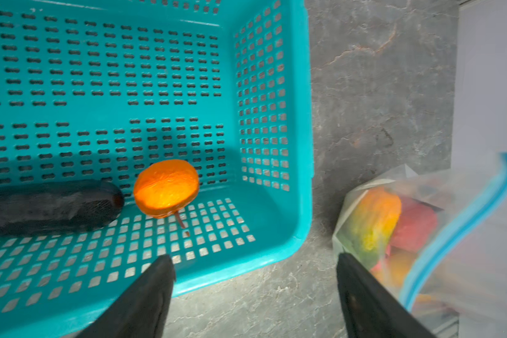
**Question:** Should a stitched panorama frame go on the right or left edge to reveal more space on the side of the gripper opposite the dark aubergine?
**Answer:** Right

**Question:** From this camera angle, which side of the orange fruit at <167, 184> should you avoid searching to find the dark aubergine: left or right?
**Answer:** Right

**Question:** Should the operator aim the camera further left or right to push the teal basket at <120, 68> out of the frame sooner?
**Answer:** Right

